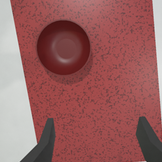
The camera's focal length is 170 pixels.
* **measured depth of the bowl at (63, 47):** 43.1cm
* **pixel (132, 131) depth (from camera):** 45.7cm
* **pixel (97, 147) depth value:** 47.3cm
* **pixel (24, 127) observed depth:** 48.1cm
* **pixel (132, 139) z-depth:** 46.1cm
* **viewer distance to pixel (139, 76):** 43.2cm
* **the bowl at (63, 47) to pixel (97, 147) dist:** 29.2cm
